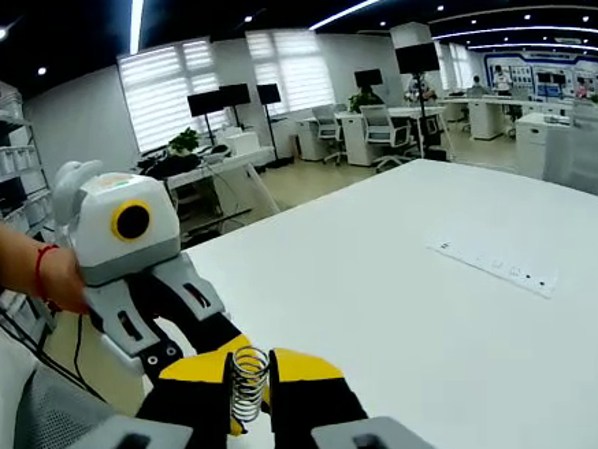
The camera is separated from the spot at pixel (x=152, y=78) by 375 centimeters.
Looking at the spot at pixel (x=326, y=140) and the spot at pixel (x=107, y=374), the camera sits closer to the spot at pixel (x=107, y=374).
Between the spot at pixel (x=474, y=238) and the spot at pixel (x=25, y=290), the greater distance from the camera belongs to the spot at pixel (x=474, y=238).
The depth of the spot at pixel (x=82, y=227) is 14 centimeters.
